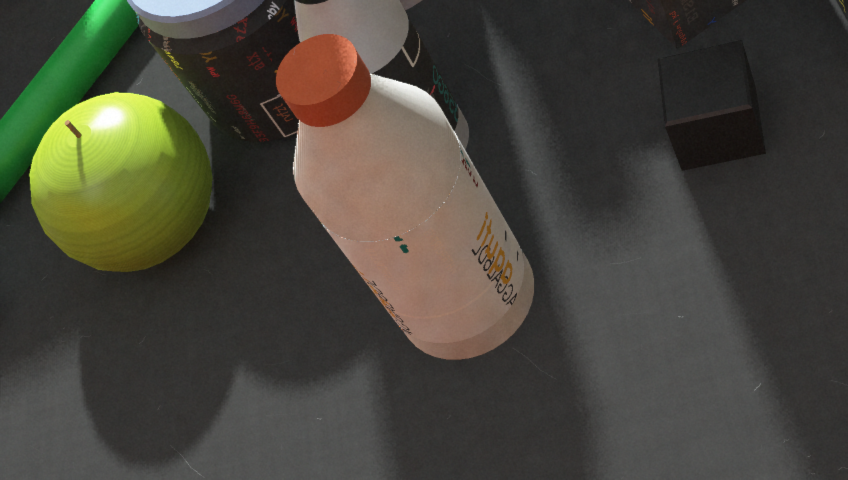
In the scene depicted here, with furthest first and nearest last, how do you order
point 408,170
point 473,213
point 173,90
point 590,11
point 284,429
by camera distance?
point 173,90
point 590,11
point 284,429
point 473,213
point 408,170

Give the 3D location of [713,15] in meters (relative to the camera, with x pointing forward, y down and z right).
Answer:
(0.678, -0.098, 0.127)

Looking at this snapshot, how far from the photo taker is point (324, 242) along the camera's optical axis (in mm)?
694

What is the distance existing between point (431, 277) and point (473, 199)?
0.111 feet

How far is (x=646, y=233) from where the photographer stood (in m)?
0.64

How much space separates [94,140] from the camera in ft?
2.20

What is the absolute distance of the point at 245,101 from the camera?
2.311 feet

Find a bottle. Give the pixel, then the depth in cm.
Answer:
(403, 201), 54.7 cm

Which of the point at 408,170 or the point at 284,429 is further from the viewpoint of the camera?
the point at 284,429

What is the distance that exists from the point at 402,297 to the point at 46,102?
0.27 meters

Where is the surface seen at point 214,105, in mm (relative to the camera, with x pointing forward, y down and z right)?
(714, -62, -97)

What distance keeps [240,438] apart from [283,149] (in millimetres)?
149

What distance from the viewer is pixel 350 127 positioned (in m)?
0.53

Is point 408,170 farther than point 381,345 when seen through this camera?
No

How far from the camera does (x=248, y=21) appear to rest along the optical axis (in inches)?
26.44

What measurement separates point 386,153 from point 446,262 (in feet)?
0.20

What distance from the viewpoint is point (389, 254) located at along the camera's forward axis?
22.42 inches

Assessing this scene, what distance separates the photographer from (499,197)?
674mm
